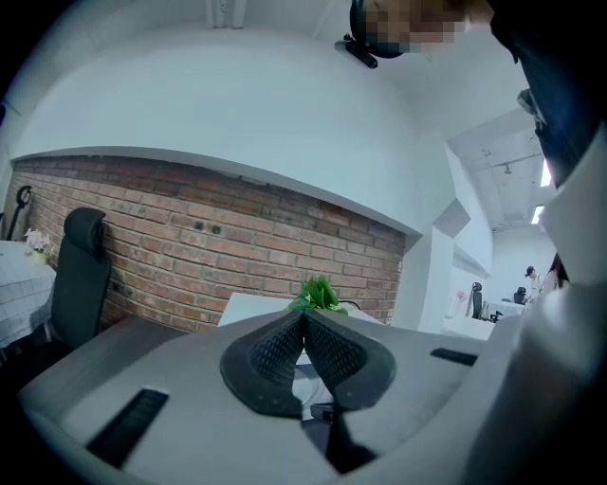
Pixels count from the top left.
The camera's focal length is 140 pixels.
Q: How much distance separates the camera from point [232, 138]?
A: 0.401 metres
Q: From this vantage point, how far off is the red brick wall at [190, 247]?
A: 0.457 metres
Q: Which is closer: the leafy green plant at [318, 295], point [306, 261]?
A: the leafy green plant at [318, 295]
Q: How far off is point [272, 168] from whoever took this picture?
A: 0.443 metres
